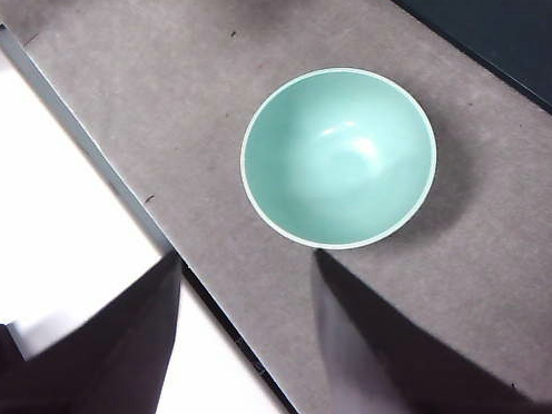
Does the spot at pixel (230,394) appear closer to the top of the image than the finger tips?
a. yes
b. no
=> b
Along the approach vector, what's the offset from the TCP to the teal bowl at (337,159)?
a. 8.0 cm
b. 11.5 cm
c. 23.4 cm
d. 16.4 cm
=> c
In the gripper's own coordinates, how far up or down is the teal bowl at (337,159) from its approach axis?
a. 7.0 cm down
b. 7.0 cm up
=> a
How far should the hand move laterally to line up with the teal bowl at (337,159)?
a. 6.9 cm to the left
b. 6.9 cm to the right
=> b
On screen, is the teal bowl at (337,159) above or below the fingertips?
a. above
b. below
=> a
